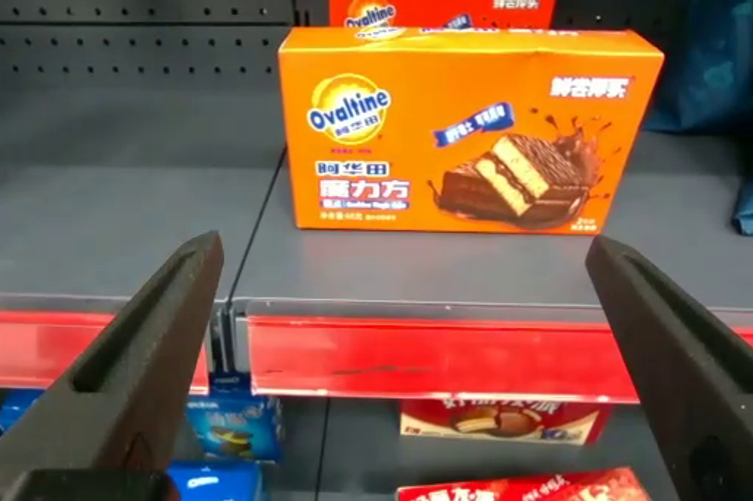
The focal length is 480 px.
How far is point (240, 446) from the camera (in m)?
0.587
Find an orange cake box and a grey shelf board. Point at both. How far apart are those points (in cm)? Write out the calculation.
Orange cake box: pixel (462, 126), depth ≈ 23.9 cm
Grey shelf board: pixel (378, 460), depth ≈ 62.9 cm
Difference across the image ≈ 32.9 cm
Depth difference = 62.9 − 23.9 = 39.0 cm
Distance = √(difference across the image² + depth difference²) = √(32.9² + 39.0²) = 51.0 cm
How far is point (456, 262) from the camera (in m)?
0.262
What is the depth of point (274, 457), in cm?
60.3
